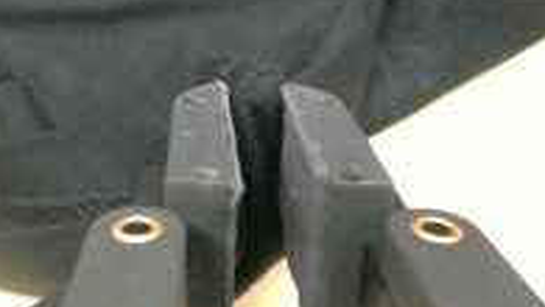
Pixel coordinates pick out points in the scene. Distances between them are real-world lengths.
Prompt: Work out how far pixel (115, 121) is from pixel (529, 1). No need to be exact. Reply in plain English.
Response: About 5 inches, straight-line.

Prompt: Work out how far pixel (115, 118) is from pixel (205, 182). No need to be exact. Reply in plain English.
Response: About 4 inches, straight-line.

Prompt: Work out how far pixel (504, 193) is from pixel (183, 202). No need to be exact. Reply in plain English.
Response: About 4 inches, straight-line.

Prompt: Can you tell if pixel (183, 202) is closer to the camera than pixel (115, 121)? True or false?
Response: true

